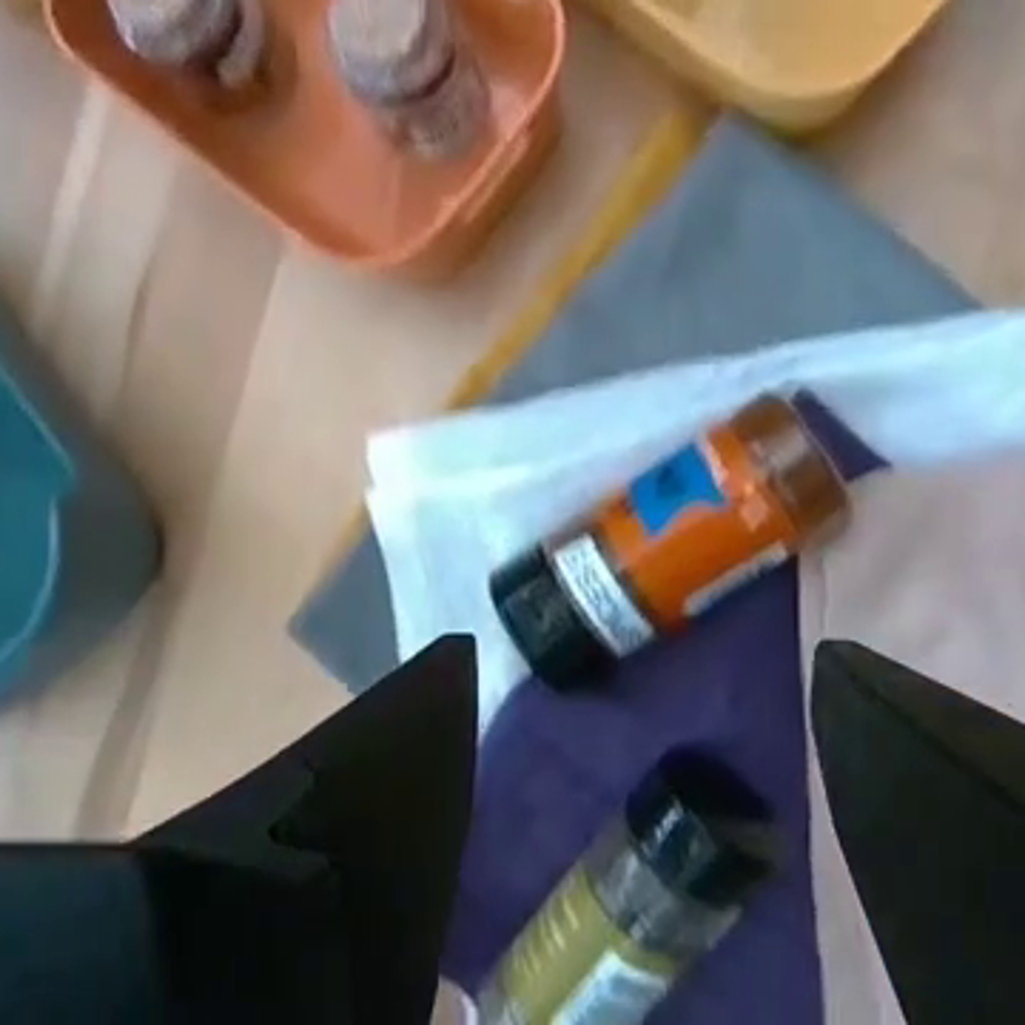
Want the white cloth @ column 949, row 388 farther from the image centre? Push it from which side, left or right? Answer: left
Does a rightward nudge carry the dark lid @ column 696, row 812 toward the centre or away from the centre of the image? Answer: away from the centre
